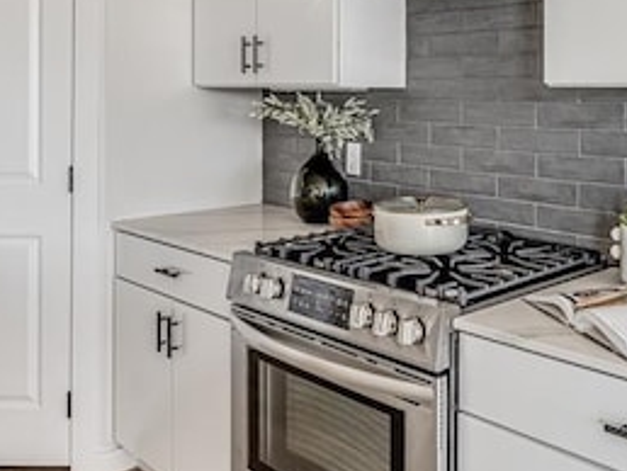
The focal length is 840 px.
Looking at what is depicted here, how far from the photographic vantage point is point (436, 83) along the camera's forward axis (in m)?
2.69

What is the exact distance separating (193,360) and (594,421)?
1450 millimetres

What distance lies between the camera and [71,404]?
10.6 ft

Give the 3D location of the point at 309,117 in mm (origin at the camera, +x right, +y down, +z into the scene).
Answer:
(-8, -411, 2913)

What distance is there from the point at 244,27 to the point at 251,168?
74cm

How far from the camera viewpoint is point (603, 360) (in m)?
1.52

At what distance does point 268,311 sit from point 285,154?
49.9 inches

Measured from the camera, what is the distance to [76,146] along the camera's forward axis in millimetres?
3085

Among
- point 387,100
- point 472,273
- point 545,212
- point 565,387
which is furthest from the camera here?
point 387,100

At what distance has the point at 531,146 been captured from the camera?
7.93 ft

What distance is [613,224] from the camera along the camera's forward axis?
7.30 ft

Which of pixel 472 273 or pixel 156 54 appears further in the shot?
pixel 156 54

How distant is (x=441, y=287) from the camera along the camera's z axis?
1862mm

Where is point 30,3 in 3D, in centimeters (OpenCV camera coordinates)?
(-99, -83, 303)

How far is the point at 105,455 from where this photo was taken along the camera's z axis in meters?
3.23

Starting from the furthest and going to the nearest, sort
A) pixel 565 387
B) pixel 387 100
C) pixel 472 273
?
pixel 387 100 → pixel 472 273 → pixel 565 387

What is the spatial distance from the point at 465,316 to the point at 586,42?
674 mm

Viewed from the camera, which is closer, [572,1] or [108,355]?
[572,1]

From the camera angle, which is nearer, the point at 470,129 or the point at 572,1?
the point at 572,1

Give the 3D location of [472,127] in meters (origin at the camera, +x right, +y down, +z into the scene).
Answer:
(0.50, -0.34, 2.59)

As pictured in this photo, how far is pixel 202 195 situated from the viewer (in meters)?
3.38

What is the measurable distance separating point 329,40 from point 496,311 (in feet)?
3.71

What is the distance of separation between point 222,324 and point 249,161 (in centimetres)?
109
